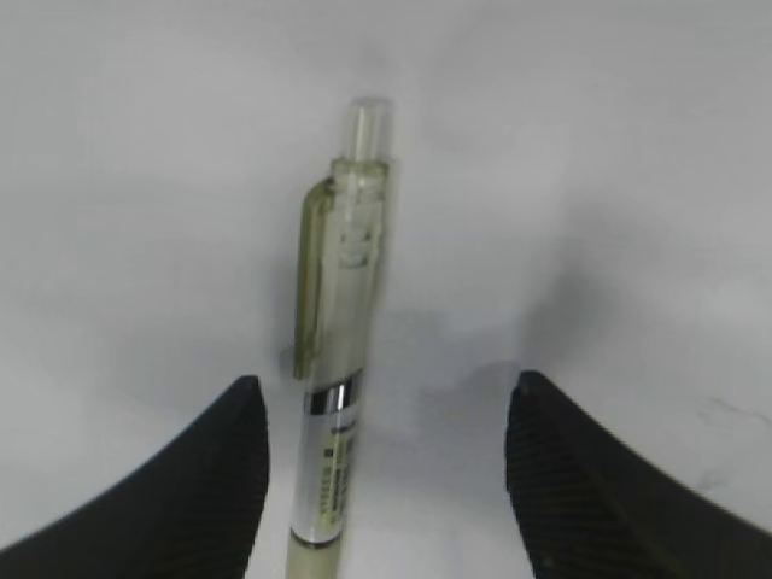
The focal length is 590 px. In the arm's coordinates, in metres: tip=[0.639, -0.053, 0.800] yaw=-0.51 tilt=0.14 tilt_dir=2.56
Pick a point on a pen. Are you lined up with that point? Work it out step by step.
Pen: at (339, 363)
Going straight down, the gripper lands at: (387, 369)
Gap right in the image ≈ -0.009 m
Gap up in the image ≈ 0.005 m
Image right, in the arm's axes = (cos(yaw), sin(yaw)) = (cos(-0.51), sin(-0.51)) = (0.873, -0.488)
Image up, in the arm's axes = (-sin(yaw), cos(yaw)) = (0.488, 0.873)
Move = gap right × image right + gap up × image up = -0.009 × (0.873, -0.488) + 0.005 × (0.488, 0.873) = (-0.005, 0.009) m
Target = tip + move = (0.639, -0.053) + (-0.005, 0.009) = (0.634, -0.044) m
Distance to move = √((-0.005)² + 0.009²) = 0.010 m
Lined up (within 0.02 m)? 0.010 < 0.02, so yes
